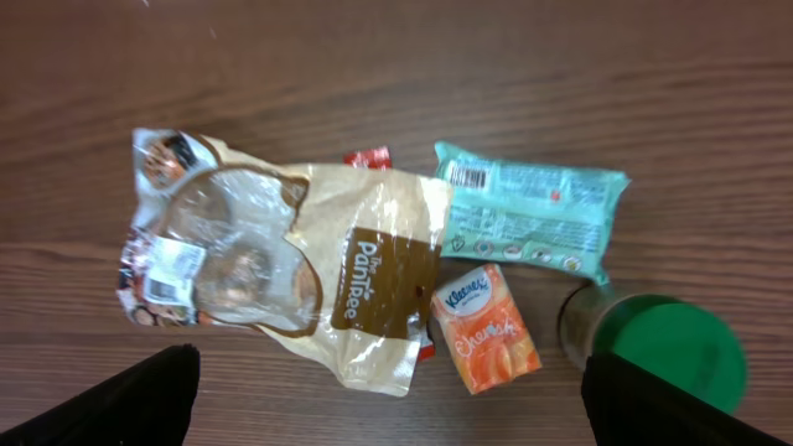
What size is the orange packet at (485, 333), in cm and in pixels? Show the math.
Real span ≈ 7.5 cm
Edges: (460, 278), (507, 382)
Span in the image = √((507 - 460)² + (382 - 278)²) = 114 px
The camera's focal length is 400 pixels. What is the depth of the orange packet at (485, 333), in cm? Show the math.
Depth = focal length · real span / span in the image = 400 · 7.5 / 114 = 26.3 cm
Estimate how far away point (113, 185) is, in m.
0.318
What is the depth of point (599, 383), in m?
0.088
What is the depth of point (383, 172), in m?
0.280
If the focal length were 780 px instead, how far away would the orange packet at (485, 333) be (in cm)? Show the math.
Depth = focal length · real span / span in the image = 780 · 7.5 / 114 = 51.3 cm
